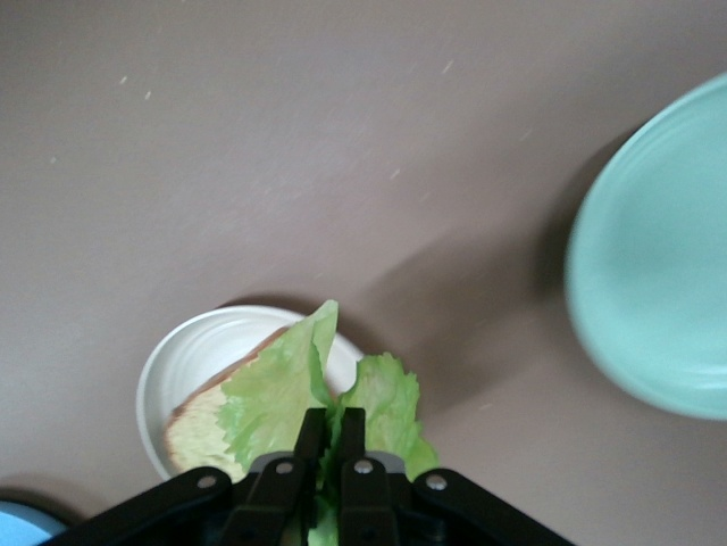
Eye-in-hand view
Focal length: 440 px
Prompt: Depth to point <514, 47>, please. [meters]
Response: 0.248 m

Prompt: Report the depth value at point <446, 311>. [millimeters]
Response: 299 mm

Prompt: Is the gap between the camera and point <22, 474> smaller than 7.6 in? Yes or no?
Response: No

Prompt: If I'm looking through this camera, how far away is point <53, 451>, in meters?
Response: 0.399 m

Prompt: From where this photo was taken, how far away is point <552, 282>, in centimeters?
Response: 28.1 cm

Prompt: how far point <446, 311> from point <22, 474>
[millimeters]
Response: 431 mm

